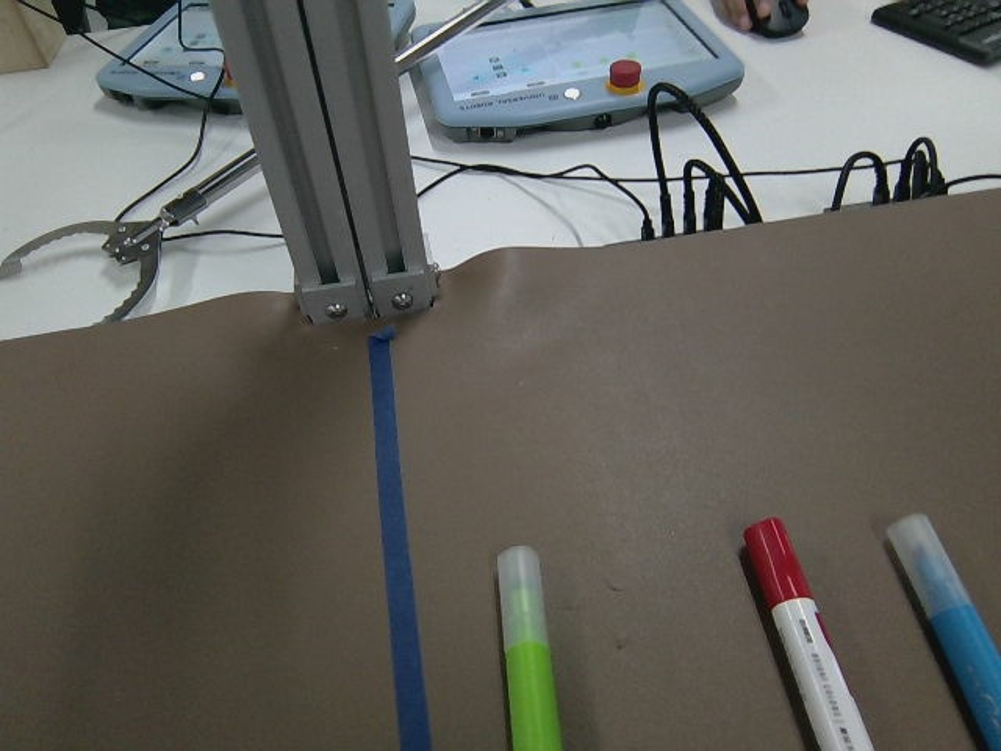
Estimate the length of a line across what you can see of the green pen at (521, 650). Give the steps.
Physical size ≈ 1.5 cm
Edge pixels: (505, 652), (548, 647)
Size in the image = √((548 − 505)² + (652 − 647)²) = 43 px
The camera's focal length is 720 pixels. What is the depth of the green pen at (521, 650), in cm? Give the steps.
Depth = focal length × physical size ÷ size in the image = 720 × 1.5 ÷ 43 = 25.1 cm
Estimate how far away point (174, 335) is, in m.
0.369
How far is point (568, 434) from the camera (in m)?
0.316
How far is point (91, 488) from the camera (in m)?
0.308
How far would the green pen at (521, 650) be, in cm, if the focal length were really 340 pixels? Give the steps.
Depth = focal length × physical size ÷ size in the image = 340 × 1.5 ÷ 43 = 11.9 cm
